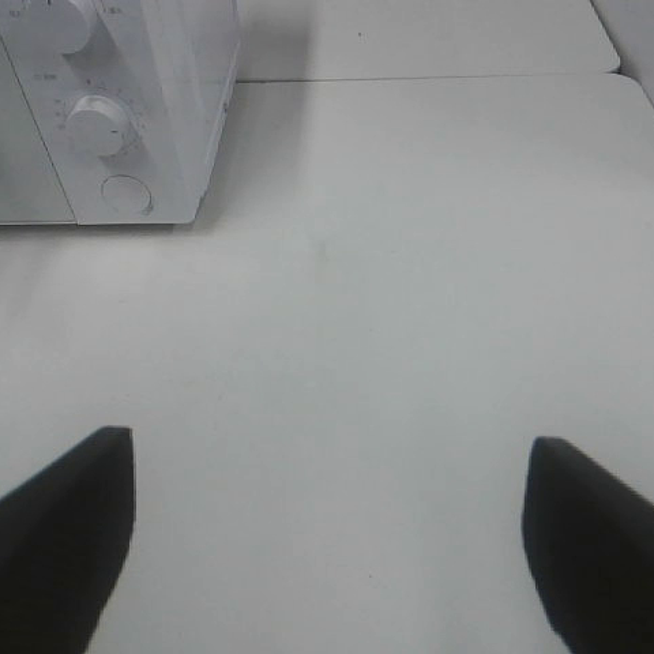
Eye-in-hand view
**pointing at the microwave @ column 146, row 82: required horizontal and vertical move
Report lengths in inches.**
4.6 inches to the left and 1.9 inches up.

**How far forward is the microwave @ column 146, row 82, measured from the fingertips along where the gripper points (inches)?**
Roughly 14.4 inches.

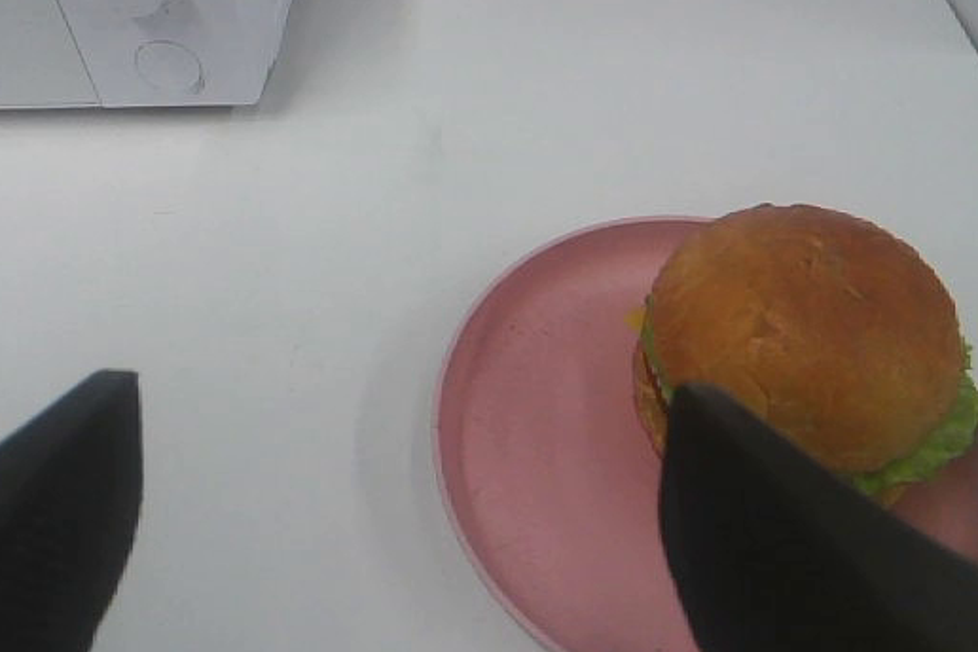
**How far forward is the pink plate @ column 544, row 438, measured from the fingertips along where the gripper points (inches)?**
Roughly 8.9 inches.

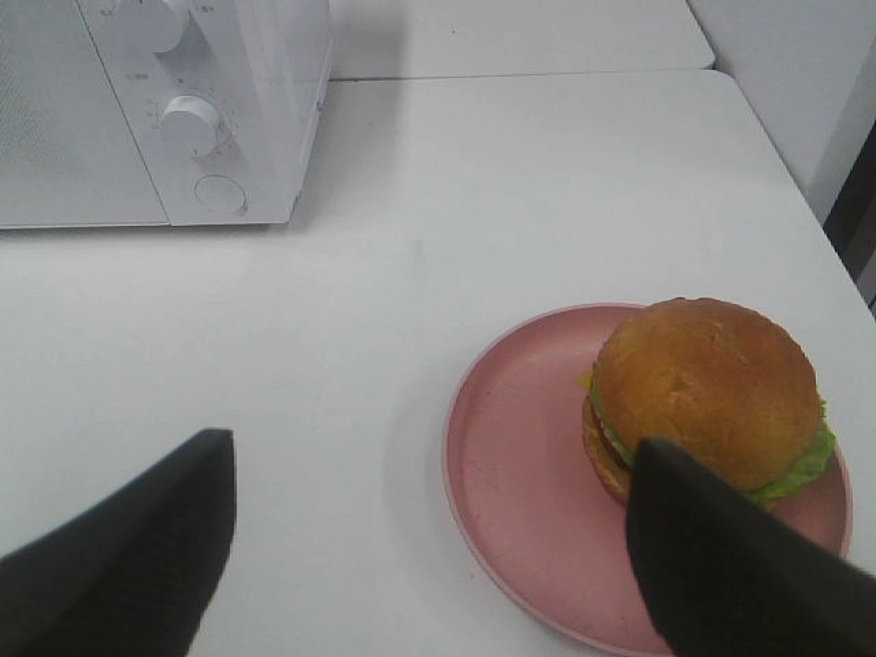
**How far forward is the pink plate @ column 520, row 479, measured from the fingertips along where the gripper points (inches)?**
Roughly 8.4 inches.

